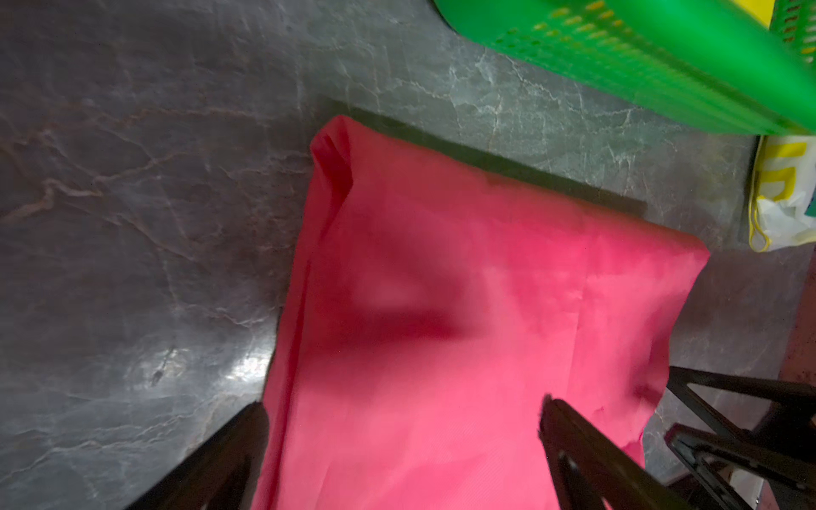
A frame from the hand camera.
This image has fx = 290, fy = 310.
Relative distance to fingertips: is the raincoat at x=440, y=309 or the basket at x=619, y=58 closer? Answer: raincoat
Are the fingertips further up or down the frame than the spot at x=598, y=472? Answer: up
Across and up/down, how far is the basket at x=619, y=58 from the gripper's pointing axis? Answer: 94 mm to the right, 103 mm up
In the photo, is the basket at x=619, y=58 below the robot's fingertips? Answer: no
